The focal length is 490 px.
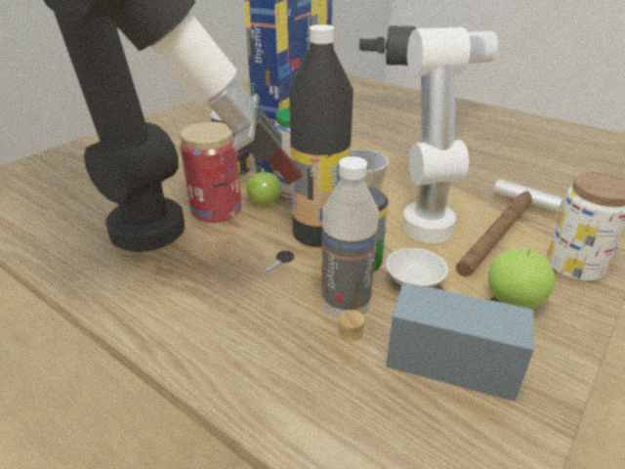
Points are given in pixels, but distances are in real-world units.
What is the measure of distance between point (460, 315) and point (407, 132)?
0.701m

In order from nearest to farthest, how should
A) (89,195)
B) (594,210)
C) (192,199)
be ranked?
(594,210) < (192,199) < (89,195)

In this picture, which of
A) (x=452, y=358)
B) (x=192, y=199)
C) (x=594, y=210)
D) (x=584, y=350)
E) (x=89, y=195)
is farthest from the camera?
(x=89, y=195)

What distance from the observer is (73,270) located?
2.341ft

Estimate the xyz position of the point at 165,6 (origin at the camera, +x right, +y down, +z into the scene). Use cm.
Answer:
(-12.3, -19.1, 41.2)

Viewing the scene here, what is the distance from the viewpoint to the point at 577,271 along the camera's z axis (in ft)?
2.226

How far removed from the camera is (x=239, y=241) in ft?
2.537

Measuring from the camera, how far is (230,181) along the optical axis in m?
0.788

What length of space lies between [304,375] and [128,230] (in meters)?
0.363

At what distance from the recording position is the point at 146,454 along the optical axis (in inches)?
57.72

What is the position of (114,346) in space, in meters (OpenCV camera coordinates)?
(-0.238, 0.135, 0.592)

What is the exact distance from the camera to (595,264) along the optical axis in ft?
2.188

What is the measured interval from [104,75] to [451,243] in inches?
21.57

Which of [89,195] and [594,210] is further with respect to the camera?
[89,195]

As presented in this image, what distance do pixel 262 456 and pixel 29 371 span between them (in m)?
1.589

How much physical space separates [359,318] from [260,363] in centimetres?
13.1

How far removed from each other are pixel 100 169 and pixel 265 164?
325 millimetres

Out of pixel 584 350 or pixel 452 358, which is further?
pixel 584 350

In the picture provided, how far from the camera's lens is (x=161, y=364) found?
56.8cm

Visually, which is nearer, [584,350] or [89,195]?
[584,350]

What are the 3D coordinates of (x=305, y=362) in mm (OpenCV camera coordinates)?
(-9, 148, 572)

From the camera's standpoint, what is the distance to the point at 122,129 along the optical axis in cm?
67.0

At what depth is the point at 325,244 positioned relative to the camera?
23.11 inches
